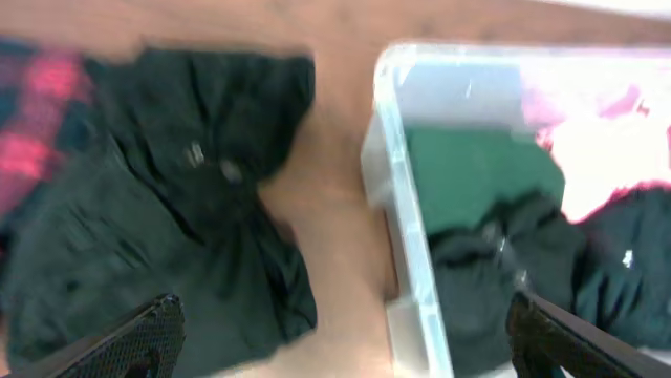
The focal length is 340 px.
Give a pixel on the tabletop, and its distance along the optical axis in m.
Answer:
[336, 189], 0.349 m

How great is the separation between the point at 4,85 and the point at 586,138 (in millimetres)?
567

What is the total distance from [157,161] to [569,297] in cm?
36.8

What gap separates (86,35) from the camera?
34.6cm

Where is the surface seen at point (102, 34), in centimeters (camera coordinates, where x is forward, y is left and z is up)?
(35.0, 24.5, 16.2)

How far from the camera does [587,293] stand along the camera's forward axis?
29.6 cm

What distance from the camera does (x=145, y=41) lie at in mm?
357

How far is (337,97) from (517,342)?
0.328 m

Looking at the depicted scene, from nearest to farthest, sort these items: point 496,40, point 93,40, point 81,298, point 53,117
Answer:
point 81,298 < point 53,117 < point 93,40 < point 496,40

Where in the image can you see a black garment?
(179, 210)

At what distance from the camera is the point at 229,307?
10.03 inches

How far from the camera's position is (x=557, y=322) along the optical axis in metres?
0.073

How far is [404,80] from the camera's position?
0.879 feet

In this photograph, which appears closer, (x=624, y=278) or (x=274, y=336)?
(x=274, y=336)

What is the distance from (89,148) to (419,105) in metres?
0.281

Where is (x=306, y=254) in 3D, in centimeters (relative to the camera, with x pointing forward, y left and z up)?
(32.5, 3.0, -6.2)

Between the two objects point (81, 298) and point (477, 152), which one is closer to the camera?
point (81, 298)

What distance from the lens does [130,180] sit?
253 mm

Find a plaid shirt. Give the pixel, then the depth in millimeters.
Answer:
(42, 116), 274 millimeters

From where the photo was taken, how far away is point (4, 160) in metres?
0.258
